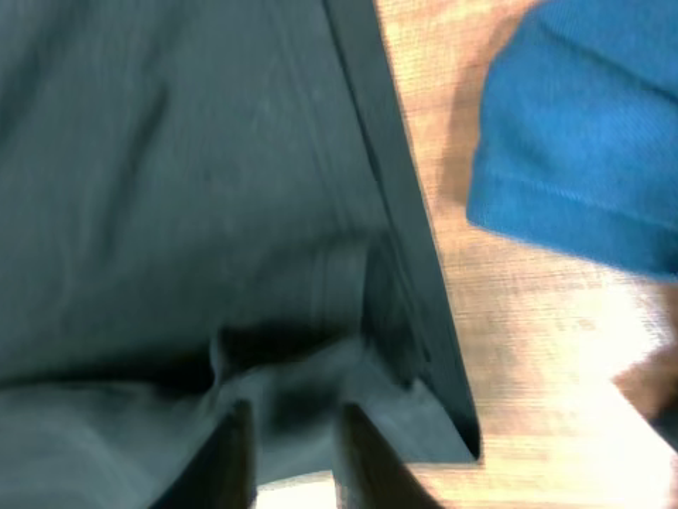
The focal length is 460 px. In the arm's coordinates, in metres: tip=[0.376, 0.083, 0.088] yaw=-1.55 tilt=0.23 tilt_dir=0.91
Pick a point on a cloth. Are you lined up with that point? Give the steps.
Cloth: pixel (616, 157)
Where the gripper would land: (347, 276)
Offset right in the image ≈ 0.085 m
Offset up in the image ≈ 0.049 m
Image right, in the arm's axes = (cos(yaw), sin(yaw)) = (cos(-1.55), sin(-1.55)) = (0.021, -1.000)
Image up, in the arm's axes = (-sin(yaw), cos(yaw)) = (1.000, 0.021)
Move = offset right * image right + offset up * image up = 0.085 * (0.021, -1.000) + 0.049 * (1.000, 0.021) = (0.051, -0.084) m
Goal = tip + move = (0.376, 0.083) + (0.051, -0.084) = (0.427, -0.001) m
Length of the move = sqrt(0.051^2 + (-0.084)^2) = 0.098 m
Lined up (within 0.02 m)? 0.098 >= 0.02, so no
